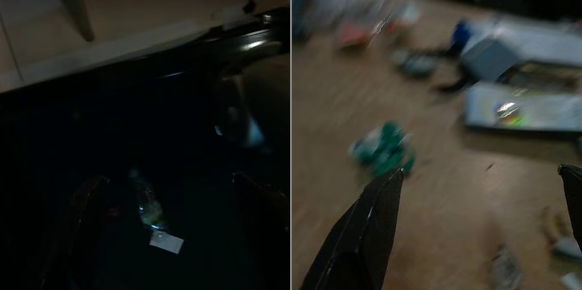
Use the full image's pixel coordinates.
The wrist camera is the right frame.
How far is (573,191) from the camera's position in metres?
0.094

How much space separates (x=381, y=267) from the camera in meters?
0.083

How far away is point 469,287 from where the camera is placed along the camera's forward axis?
0.507 ft

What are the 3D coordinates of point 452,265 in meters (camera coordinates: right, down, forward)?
(0.010, 0.072, 0.163)

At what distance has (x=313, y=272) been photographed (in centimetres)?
6.8

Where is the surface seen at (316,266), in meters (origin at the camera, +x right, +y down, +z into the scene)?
(-0.029, 0.029, 0.069)

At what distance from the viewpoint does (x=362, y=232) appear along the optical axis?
7.3cm

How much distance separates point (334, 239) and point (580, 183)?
78 mm

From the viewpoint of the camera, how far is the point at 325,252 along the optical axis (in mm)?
71

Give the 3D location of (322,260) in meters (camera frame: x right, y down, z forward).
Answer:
(-0.028, 0.028, 0.069)

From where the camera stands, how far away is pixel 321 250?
0.239 feet

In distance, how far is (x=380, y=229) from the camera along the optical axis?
0.272 ft

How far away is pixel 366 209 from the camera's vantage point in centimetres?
8.0
